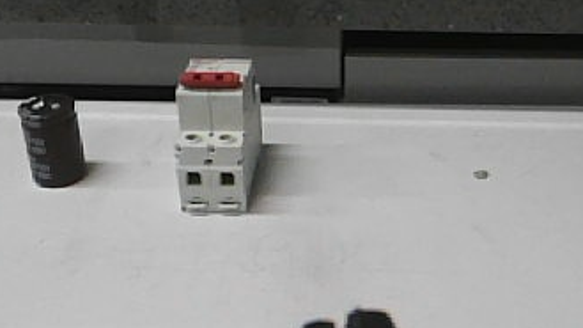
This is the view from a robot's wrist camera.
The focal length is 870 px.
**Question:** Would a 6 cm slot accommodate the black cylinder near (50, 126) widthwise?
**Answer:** Yes

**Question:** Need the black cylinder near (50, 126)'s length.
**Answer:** The longest measurement of the black cylinder near (50, 126) is around 5.1 cm.

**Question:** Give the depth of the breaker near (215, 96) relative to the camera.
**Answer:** The camera is separated from the breaker near (215, 96) by 45.2 cm.

